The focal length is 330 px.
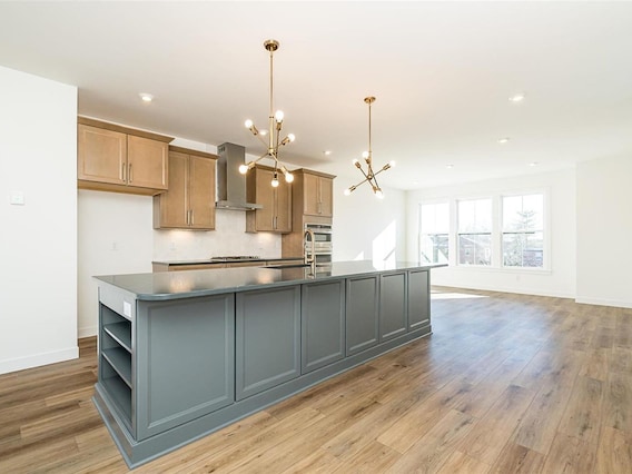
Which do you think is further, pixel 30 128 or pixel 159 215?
pixel 159 215

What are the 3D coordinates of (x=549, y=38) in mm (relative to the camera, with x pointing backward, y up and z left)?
(-2525, 1507, -1768)

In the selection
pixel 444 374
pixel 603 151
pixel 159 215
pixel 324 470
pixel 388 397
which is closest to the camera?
pixel 324 470

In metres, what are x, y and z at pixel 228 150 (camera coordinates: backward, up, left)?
(-5.13, 1.35, 1.37)

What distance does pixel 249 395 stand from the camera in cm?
226

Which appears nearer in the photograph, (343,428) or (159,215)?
(343,428)

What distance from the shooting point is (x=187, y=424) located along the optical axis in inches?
77.1

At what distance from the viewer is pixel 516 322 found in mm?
4917

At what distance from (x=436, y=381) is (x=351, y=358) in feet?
2.48

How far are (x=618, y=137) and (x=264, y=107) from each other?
5.22 metres

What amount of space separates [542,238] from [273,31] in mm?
7364

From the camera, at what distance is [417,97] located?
3.55 meters

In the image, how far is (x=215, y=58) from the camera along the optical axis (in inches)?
110

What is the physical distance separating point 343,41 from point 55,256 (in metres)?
3.32

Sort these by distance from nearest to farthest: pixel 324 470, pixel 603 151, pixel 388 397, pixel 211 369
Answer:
pixel 324 470 < pixel 211 369 < pixel 388 397 < pixel 603 151

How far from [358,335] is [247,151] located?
150 inches

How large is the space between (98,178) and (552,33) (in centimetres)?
444

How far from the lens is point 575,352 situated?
360 centimetres

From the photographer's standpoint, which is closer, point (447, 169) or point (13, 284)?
point (13, 284)

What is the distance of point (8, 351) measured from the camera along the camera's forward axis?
9.77 feet

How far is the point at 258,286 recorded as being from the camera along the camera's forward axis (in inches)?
81.8

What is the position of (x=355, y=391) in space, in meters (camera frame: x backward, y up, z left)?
(-2.65, -1.24, -0.32)

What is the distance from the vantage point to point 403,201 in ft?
31.7
